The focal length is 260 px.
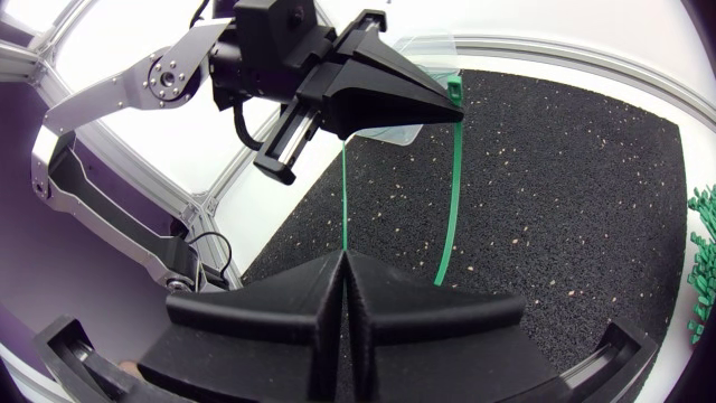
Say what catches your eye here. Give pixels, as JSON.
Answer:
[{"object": "green cable tie", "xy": [454, 193]}]

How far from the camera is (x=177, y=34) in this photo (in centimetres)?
48.7

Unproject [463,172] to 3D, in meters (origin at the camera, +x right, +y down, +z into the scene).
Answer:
(0.156, -0.021, 0.317)

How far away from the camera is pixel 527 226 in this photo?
0.757ft

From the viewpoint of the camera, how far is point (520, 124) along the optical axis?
11.91 inches

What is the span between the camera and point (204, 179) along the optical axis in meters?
0.698

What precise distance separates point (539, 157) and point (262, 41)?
0.334 m

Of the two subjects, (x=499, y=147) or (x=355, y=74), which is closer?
(x=355, y=74)

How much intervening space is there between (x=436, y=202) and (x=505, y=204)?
9.0 cm

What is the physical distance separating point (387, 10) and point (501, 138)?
0.372 metres

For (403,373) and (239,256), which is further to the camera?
(239,256)

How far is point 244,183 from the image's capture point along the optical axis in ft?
2.191

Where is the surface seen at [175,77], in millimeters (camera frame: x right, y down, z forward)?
(-139, -89, 156)

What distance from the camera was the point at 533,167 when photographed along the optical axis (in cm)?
26.1

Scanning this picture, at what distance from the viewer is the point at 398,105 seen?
0.499 ft

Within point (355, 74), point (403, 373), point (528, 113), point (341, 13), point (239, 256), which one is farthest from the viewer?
point (341, 13)

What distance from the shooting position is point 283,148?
0.146 meters

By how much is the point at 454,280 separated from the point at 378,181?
0.636ft
